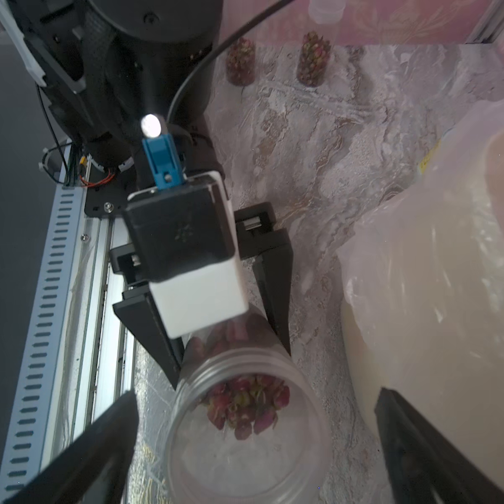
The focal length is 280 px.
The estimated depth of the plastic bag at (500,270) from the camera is 12.0 cm.
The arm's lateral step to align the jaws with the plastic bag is 10.3 cm right.
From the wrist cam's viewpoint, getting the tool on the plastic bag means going up.
